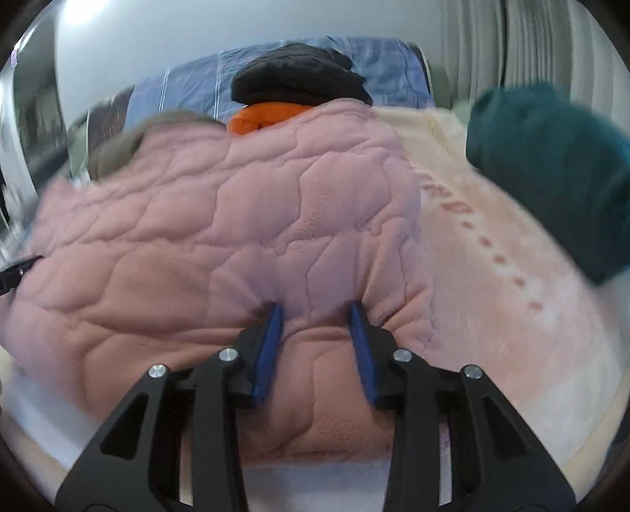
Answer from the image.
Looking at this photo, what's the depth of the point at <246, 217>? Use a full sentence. The range from the camera to the point at <246, 217> is 0.129 metres.
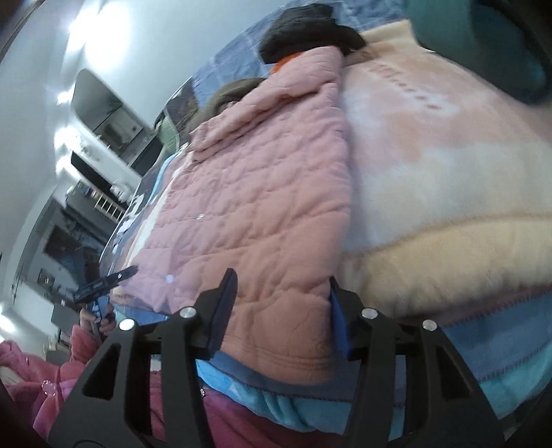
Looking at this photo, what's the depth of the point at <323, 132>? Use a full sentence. The range from the camera to the point at <323, 132> is 0.202 metres.
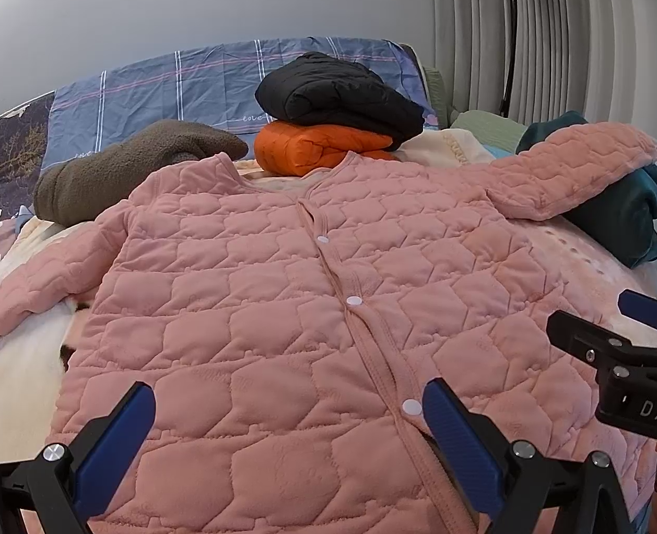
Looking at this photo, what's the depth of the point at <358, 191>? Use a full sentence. The range from the camera to the point at <358, 191> is 0.407 metres.
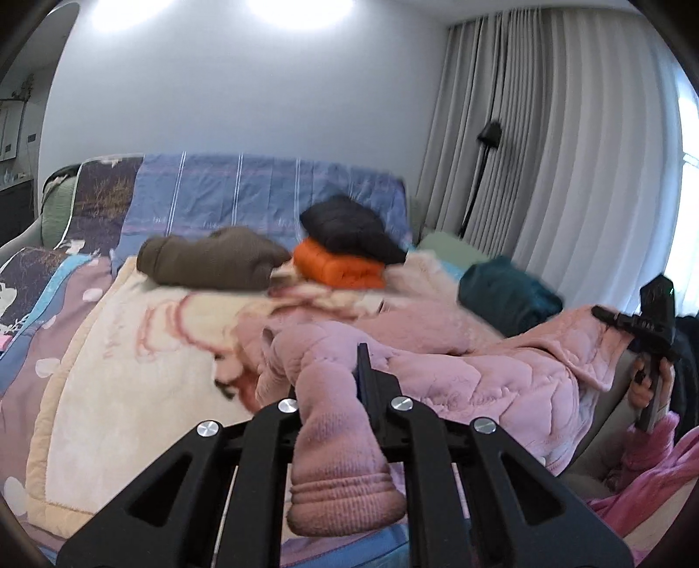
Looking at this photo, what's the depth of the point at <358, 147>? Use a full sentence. The range from the camera to the point at <358, 147> is 1.556 metres.
